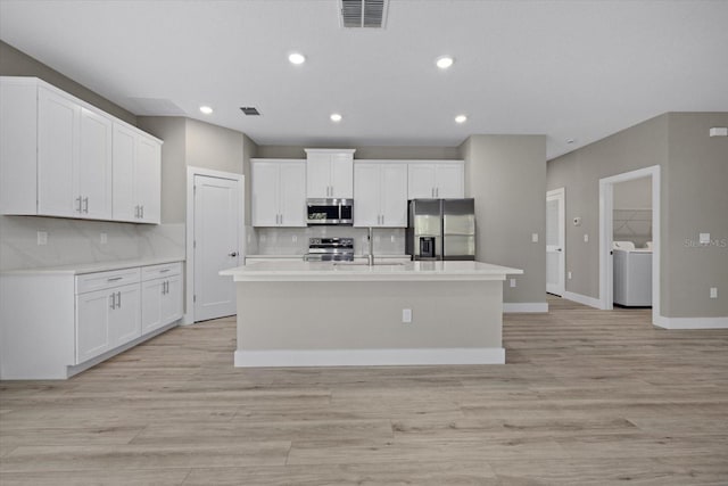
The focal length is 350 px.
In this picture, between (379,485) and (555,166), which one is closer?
(379,485)

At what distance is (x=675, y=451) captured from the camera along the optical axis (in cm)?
189

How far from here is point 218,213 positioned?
16.8 feet

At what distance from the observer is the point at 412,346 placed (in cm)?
318

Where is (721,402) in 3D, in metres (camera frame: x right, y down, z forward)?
(2.49, 1.11, 2.45)

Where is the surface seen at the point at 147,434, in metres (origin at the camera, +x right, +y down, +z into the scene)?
(-1.27, 1.12, 2.06)

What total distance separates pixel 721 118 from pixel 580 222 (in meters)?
2.26

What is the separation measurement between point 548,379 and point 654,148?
12.6 ft

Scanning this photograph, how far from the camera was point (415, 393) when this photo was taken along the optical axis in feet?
8.46

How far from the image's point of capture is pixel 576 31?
2711 mm

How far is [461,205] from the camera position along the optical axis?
5258mm

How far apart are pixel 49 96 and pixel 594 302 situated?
24.3 ft

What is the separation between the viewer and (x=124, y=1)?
95.0 inches

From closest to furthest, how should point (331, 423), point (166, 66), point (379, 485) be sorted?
1. point (379, 485)
2. point (331, 423)
3. point (166, 66)

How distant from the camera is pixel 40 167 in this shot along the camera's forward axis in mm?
2836

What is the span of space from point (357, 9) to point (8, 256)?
11.2ft

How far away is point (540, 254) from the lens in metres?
5.44

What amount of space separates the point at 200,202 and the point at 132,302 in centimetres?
175

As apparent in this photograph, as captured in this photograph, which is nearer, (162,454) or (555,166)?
(162,454)

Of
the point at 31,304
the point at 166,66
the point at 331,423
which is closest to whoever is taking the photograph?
the point at 331,423

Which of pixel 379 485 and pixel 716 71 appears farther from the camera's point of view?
pixel 716 71

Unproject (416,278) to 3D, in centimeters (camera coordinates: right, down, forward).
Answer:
(47, 31, 313)

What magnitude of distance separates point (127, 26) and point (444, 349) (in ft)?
12.0
